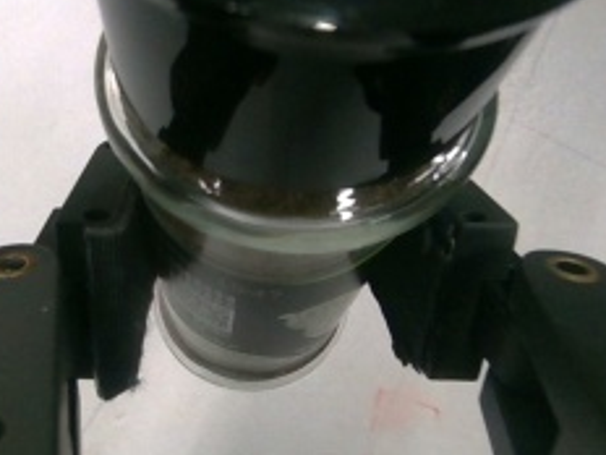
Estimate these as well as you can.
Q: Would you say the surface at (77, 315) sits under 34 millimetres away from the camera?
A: No.
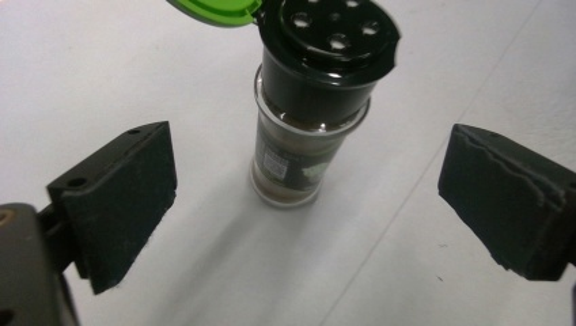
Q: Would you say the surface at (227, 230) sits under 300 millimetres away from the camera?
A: Yes.
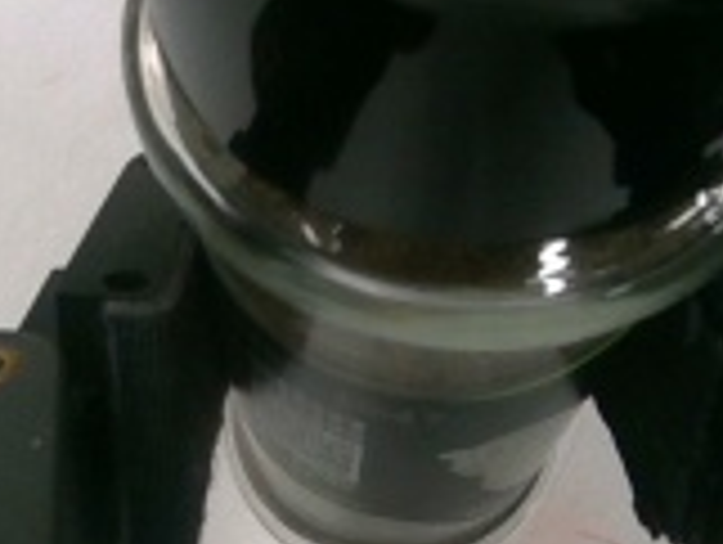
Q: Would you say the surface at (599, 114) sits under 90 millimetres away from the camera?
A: Yes.
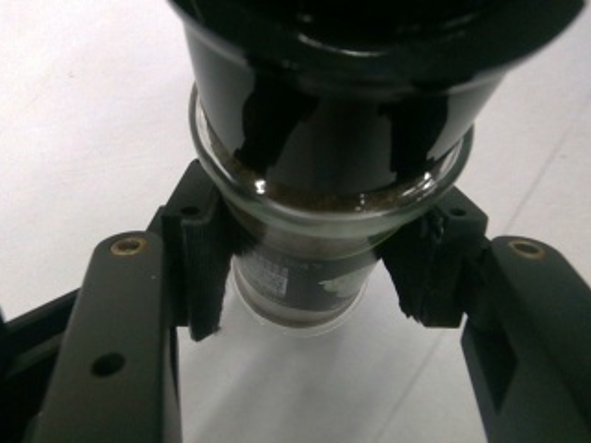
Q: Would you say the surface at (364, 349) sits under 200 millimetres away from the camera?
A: Yes.
